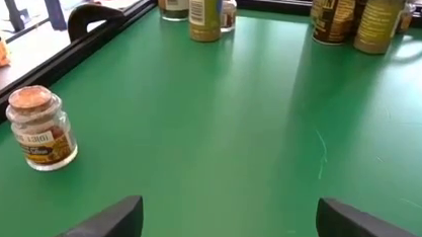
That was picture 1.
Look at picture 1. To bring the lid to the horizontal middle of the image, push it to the right.
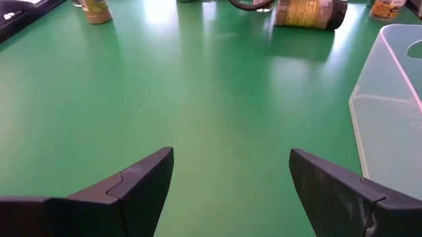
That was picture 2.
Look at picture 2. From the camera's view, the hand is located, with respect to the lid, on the left.
